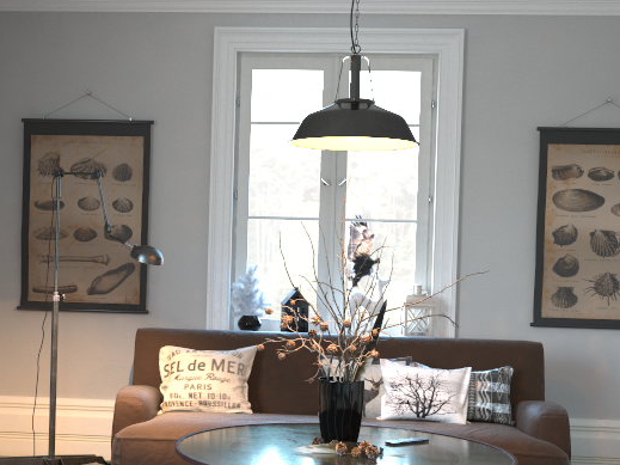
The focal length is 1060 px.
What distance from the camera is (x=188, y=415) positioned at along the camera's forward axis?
5100mm

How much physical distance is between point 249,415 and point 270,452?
1263 mm

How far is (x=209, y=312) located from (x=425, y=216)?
1.38 metres

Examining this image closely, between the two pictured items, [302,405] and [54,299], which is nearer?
[54,299]

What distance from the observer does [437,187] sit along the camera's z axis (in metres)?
6.21

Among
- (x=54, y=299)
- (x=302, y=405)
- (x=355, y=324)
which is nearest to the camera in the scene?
(x=54, y=299)

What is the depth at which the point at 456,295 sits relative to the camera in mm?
6202

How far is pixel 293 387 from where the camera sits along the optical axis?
5530mm

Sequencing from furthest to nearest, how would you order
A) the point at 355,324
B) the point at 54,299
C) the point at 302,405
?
the point at 355,324
the point at 302,405
the point at 54,299

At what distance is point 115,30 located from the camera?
6.24m

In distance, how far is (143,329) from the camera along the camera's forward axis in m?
5.64

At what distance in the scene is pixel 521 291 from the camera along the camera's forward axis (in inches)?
244

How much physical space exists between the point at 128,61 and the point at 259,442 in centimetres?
291

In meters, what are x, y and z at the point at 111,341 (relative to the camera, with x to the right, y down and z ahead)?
(-1.17, 0.64, 6.19)

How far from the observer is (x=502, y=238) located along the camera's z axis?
621 cm

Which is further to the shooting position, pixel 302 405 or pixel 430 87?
pixel 430 87

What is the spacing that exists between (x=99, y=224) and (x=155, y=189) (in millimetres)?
389

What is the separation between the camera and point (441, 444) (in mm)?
4314

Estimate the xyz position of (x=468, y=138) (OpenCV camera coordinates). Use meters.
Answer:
(0.91, -0.54, 6.23)

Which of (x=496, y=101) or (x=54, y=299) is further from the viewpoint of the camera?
(x=496, y=101)

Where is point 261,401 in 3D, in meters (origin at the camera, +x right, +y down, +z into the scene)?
(-0.26, 0.88, 5.52)

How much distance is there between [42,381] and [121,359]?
0.50 m

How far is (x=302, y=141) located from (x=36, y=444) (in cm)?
294
